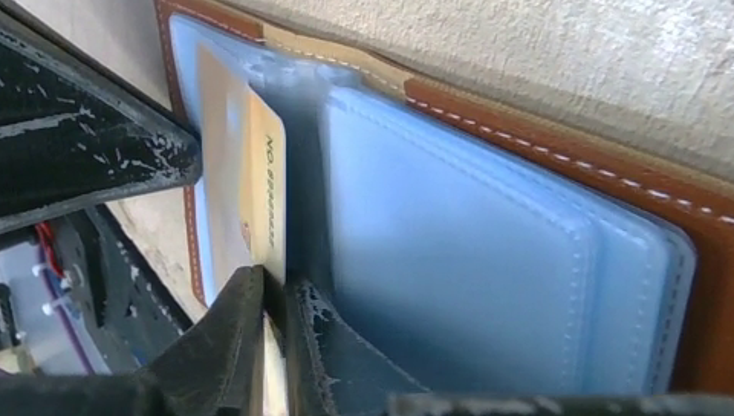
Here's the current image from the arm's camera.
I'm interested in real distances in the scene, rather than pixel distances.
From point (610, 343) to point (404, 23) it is 5.7 cm.
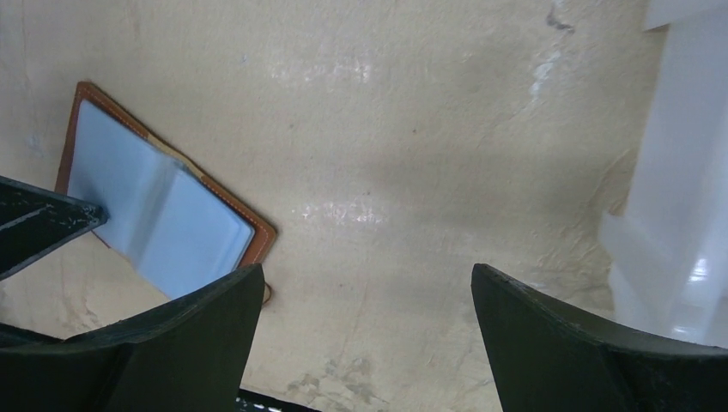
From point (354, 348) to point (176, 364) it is 17.4 cm.
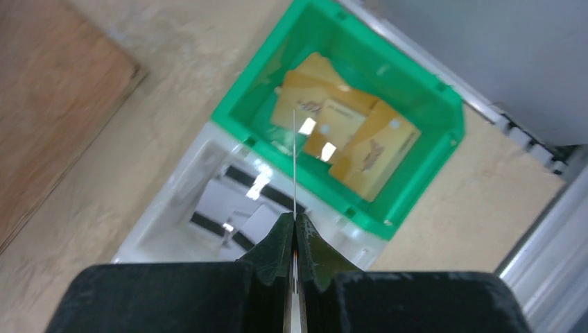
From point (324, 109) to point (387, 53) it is 8.4 cm.
